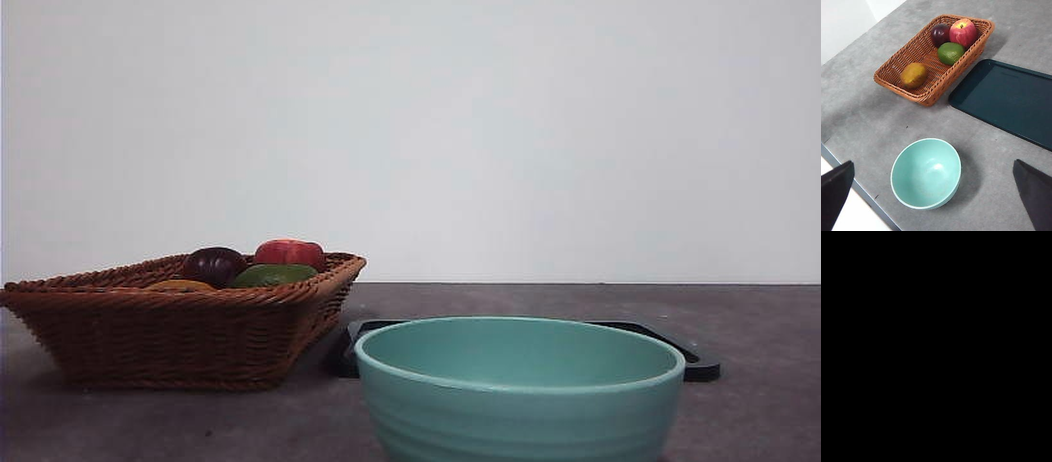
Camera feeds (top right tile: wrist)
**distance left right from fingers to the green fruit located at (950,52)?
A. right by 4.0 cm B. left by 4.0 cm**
A.

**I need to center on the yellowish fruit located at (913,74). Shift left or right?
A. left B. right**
A.

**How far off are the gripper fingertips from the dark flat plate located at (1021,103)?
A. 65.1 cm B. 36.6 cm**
B.

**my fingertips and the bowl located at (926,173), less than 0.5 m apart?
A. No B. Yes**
B.

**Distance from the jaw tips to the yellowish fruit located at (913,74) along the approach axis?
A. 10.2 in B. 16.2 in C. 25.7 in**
B.

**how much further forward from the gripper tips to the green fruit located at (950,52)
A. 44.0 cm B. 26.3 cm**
A.

